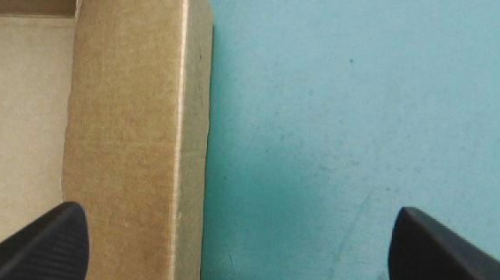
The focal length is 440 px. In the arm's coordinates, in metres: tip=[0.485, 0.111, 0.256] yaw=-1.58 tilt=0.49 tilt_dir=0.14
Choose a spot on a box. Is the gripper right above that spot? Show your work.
Box: at (42, 74)
Where the gripper would land: (255, 200)
Offset right in the image ≈ -0.150 m
Offset up in the image ≈ 0.084 m
Image right, in the arm's axes = (cos(yaw), sin(yaw)) = (cos(-1.58), sin(-1.58)) = (-0.009, -1.000)
Image up, in the arm's axes = (-sin(yaw), cos(yaw)) = (1.000, -0.009)
Move = offset right · image right + offset up · image up = -0.150 · (-0.009, -1.000) + 0.084 · (1.000, -0.009) = (0.085, 0.149) m
Target = tip + move = (0.485, 0.111) + (0.085, 0.149) = (0.570, 0.260) m
Length of the move = √(0.085² + 0.149²) = 0.172 m
Lined up (within 0.02 m)? 0.172 ≥ 0.02, so no
